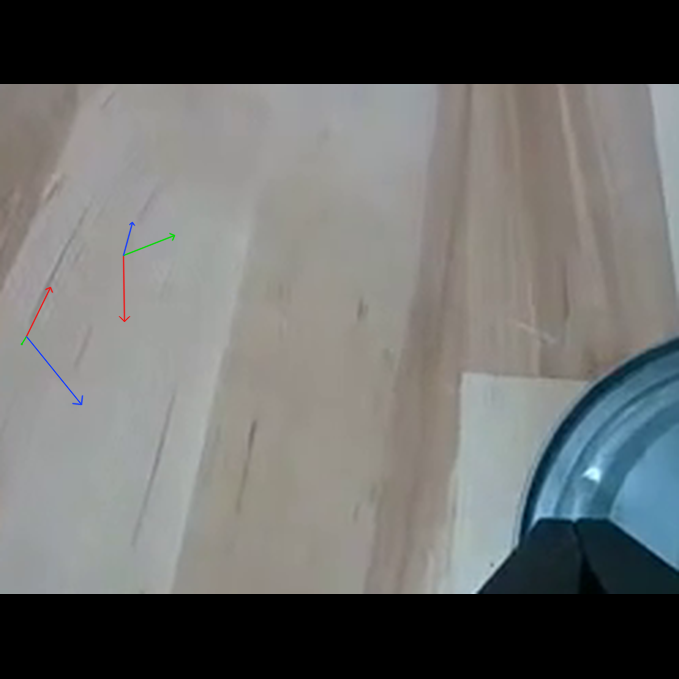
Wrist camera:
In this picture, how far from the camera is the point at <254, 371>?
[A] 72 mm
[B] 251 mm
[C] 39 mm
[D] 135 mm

B

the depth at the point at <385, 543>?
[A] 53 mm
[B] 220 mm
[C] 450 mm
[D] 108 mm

B

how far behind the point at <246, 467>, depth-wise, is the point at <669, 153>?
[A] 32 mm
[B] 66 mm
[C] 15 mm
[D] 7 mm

B

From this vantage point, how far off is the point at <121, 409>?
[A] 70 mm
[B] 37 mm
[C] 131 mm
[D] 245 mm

D

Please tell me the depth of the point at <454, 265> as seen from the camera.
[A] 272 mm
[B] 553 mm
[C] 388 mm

A

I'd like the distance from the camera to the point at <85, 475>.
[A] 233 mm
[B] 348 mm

A

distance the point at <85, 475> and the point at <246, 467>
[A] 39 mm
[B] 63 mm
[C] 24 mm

A

